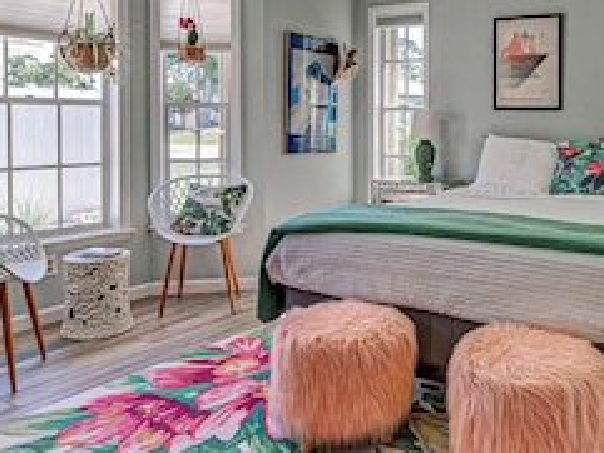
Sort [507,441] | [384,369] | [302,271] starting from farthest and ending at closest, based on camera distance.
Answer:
[302,271]
[384,369]
[507,441]

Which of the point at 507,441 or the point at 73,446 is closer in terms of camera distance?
the point at 507,441

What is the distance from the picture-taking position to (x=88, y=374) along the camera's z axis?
12.1 feet

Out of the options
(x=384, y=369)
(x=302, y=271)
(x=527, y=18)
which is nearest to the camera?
(x=384, y=369)

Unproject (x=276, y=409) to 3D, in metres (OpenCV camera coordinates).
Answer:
(-0.07, 0.66, 2.72)

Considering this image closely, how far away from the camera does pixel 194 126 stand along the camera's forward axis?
16.9 feet

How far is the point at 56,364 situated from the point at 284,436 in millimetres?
1549

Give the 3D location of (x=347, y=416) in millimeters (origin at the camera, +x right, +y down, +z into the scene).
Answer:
(177, 665, 2583)

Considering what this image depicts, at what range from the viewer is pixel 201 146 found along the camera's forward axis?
5210mm

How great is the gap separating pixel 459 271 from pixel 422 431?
65cm

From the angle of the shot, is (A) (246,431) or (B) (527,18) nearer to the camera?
(A) (246,431)

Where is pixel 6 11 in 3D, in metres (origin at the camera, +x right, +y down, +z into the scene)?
(-1.66, -1.25, 4.33)

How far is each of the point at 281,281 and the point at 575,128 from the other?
274cm

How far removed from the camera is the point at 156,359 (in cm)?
386

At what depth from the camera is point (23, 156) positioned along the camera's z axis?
179 inches

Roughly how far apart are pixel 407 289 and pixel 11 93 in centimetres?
284

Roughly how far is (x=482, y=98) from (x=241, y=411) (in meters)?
3.28

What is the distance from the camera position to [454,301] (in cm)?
271

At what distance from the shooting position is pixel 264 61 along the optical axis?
16.8ft

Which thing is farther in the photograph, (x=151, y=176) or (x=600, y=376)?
(x=151, y=176)

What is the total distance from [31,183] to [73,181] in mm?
289

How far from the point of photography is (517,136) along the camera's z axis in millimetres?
5183

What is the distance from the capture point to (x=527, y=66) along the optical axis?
506 centimetres
